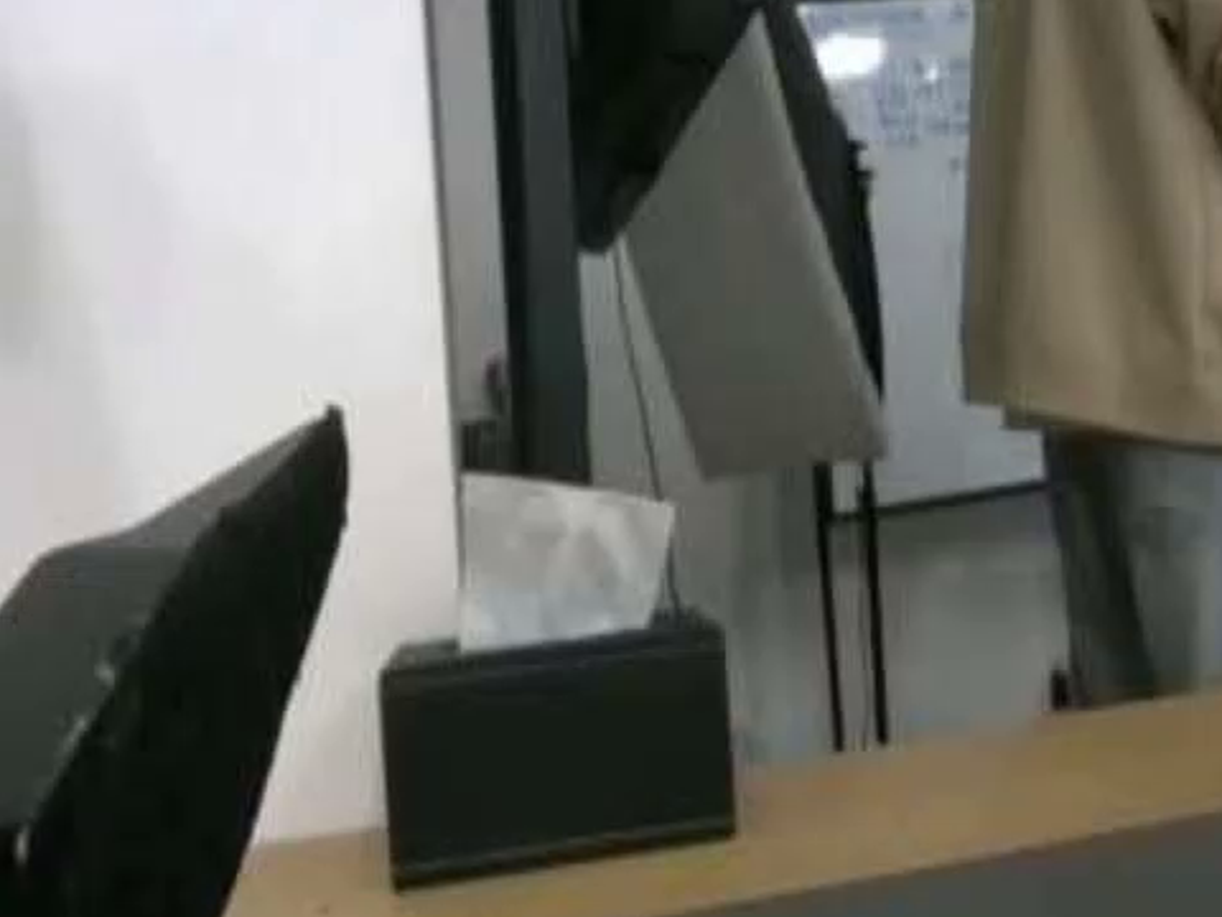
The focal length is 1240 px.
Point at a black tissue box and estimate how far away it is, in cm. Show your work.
Pixel: (576, 750)
Edges: (384, 770), (728, 728)
Apparent span = sqrt((728 - 384)^2 + (770 - 728)^2) = 347 px
Physical span: about 19.4 cm
Distance from the camera = focal length * physical span / apparent span = 1240 * 19.4 / 347 = 69.3 cm
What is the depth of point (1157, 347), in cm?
135.2
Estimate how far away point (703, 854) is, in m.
0.70
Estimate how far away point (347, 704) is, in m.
0.85
